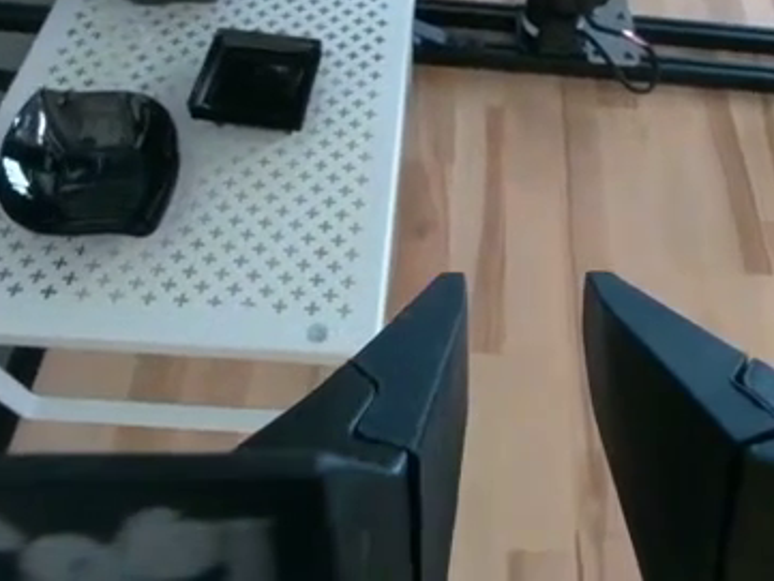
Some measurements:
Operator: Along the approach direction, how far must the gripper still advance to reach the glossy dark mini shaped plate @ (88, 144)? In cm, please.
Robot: 24.1 centimeters
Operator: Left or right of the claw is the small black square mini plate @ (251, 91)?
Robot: left
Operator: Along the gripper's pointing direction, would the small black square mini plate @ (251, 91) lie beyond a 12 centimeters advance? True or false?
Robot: true
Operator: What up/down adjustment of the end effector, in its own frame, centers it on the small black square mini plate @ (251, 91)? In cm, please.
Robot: 3.2 centimeters down
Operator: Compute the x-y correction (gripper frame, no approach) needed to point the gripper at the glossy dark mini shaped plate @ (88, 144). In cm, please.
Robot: 20.7 centimeters left, 4.7 centimeters down
